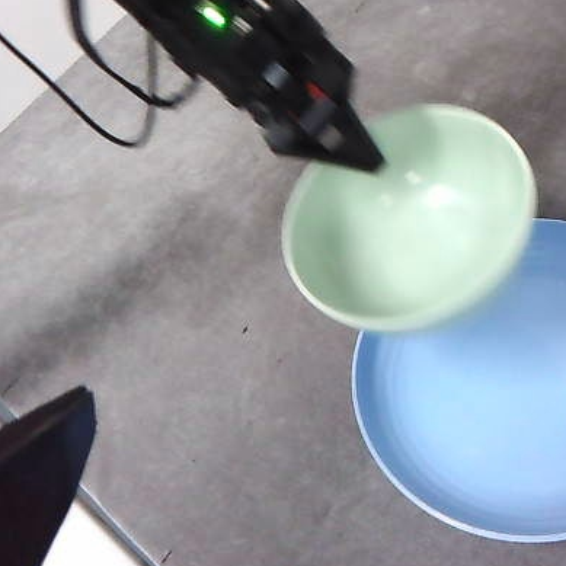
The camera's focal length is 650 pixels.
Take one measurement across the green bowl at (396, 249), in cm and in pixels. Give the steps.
Real size ≈ 14.0 cm
Edges: (304, 293), (519, 148)
Size in pixels = √((519 - 304)² + (293 - 148)²) = 259 px
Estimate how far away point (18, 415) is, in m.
0.515
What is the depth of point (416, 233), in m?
0.396
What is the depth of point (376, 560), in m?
0.366
